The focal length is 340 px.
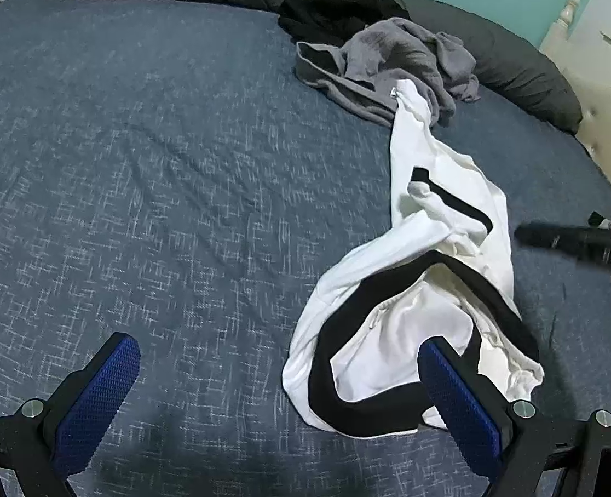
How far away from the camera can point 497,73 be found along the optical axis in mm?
804

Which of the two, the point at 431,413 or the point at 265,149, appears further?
the point at 265,149

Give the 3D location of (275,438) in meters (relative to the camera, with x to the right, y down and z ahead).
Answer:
(-0.018, 0.129, 0.202)

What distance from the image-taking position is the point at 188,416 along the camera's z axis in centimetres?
18.9

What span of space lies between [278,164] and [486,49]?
871 mm

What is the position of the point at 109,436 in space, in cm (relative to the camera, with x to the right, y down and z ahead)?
(-11.9, 12.1, 16.0)

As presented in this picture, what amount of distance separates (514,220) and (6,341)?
63.5 centimetres

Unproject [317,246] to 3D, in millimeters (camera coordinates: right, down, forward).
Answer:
(11, -1, 304)

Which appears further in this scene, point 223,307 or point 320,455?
point 223,307

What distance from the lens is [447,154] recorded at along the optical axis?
1.545 ft

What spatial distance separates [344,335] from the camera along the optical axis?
0.832 ft

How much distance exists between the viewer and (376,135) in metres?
0.454

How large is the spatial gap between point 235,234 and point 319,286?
0.273 ft

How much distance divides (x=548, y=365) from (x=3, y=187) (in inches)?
24.28

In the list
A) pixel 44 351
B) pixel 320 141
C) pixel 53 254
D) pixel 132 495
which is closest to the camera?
pixel 132 495

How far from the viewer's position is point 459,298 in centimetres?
29.9

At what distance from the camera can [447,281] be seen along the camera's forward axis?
0.990 ft

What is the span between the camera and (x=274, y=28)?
598 mm

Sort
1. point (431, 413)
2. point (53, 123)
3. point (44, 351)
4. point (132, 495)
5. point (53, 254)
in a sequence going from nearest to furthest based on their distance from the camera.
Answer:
point (132, 495) < point (44, 351) < point (53, 254) < point (431, 413) < point (53, 123)

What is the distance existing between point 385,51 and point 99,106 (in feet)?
1.538

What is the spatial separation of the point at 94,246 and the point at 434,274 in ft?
0.975

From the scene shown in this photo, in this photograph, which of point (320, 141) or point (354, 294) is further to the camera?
point (320, 141)

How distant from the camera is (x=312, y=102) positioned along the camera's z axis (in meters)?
0.451
